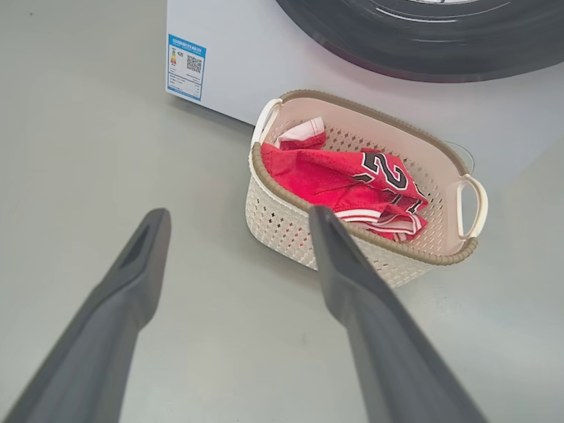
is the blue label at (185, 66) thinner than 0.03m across No
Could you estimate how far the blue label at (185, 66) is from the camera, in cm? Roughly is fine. 59cm
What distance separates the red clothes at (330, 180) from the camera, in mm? 499mm
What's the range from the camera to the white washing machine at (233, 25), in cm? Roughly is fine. 51cm
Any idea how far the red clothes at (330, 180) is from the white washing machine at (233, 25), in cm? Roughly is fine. 26cm
